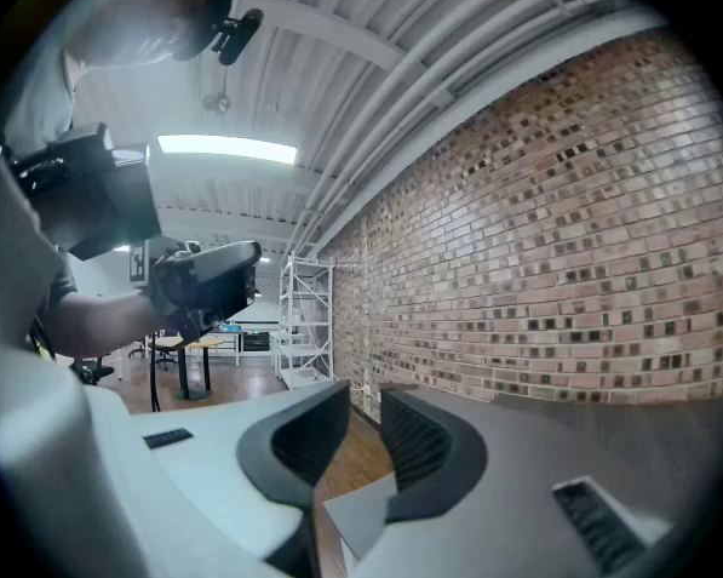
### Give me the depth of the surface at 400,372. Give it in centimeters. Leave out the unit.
131

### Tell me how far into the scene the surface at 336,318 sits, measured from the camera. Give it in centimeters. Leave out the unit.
243

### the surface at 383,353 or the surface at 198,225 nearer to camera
surface at 383,353

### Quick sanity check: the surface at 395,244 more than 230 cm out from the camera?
nope

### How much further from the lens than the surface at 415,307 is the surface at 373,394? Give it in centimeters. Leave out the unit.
35

